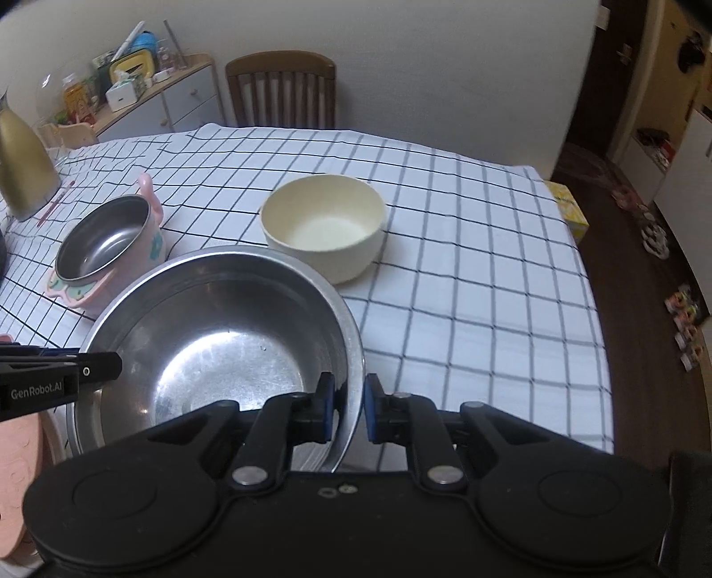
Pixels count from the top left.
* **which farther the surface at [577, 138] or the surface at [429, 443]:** the surface at [577, 138]
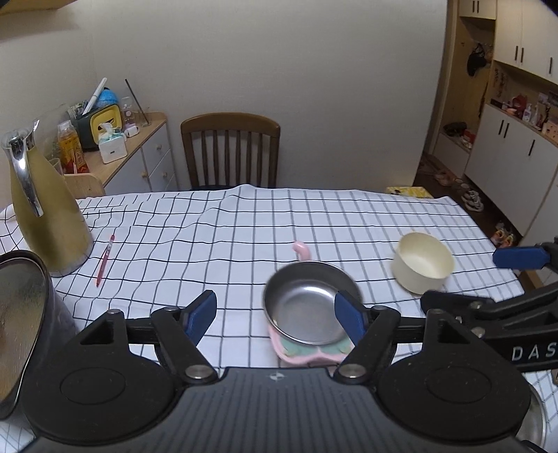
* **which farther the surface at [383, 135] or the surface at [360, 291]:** the surface at [383, 135]
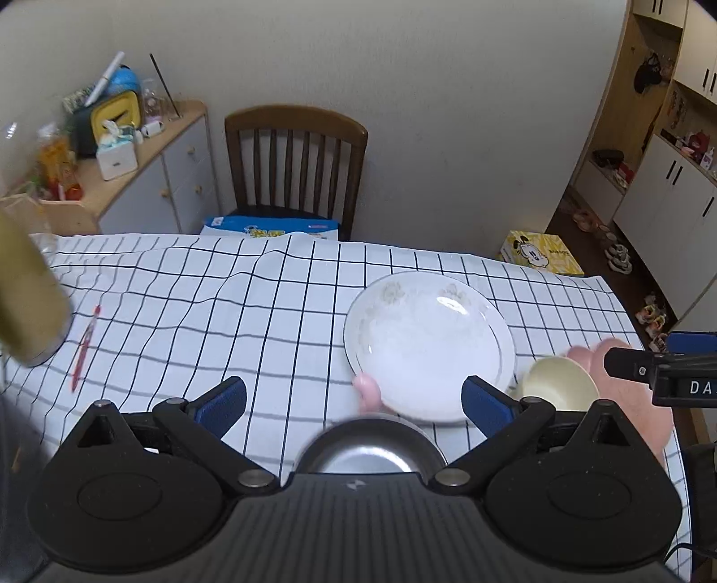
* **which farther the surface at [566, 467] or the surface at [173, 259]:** the surface at [173, 259]
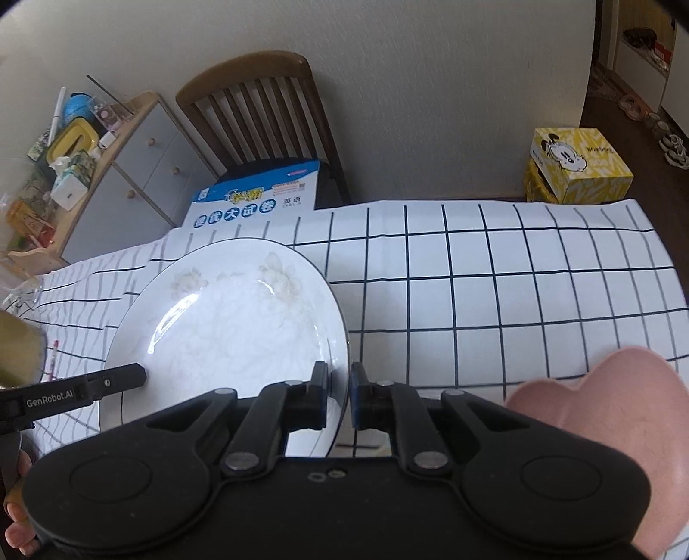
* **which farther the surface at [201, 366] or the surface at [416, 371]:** the surface at [416, 371]
